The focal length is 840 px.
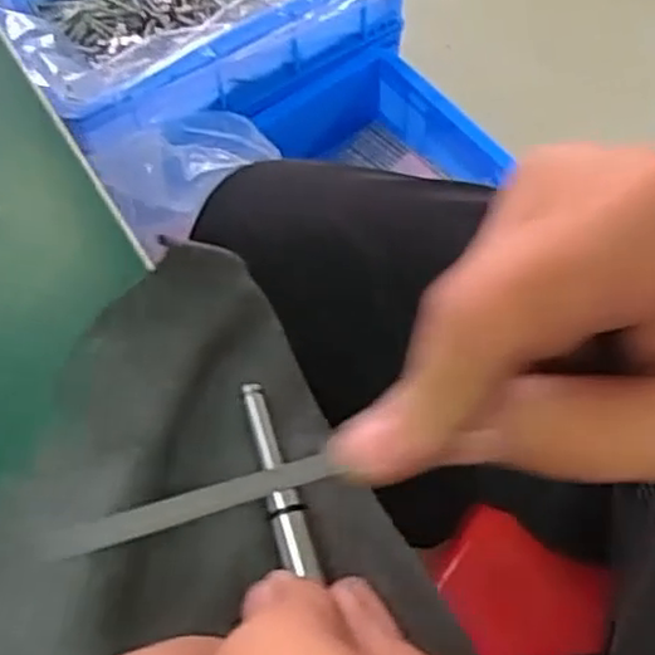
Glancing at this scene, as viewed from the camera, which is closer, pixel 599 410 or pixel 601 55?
pixel 599 410

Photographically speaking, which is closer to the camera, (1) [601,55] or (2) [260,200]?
(2) [260,200]

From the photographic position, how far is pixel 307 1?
80.8 cm

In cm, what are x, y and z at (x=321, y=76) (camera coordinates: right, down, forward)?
(-0.7, -26.9, 88.7)

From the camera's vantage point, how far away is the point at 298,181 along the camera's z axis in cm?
47.0

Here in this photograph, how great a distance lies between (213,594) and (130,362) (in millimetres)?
46

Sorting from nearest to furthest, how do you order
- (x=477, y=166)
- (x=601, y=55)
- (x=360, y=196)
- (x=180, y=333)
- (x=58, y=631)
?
1. (x=58, y=631)
2. (x=180, y=333)
3. (x=360, y=196)
4. (x=477, y=166)
5. (x=601, y=55)

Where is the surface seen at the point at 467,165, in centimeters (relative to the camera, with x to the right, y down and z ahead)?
(15.4, -17.9, 90.8)

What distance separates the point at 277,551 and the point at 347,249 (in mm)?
293

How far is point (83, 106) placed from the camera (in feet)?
2.458

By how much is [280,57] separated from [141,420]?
0.776 m

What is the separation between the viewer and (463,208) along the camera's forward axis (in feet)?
1.427

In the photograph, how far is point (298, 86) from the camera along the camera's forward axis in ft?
2.870

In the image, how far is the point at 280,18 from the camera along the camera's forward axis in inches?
31.57

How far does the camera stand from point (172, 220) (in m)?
0.715

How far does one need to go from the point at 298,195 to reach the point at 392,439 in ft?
1.052

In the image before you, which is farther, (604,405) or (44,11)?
(44,11)

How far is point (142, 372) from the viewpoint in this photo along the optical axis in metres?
0.169

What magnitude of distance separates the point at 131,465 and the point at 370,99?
0.841 metres

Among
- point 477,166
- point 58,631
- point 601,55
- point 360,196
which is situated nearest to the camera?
point 58,631

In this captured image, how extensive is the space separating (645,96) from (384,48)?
0.957m

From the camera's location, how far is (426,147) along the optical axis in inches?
37.29

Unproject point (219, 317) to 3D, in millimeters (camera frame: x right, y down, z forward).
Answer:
(-22, -2, 180)
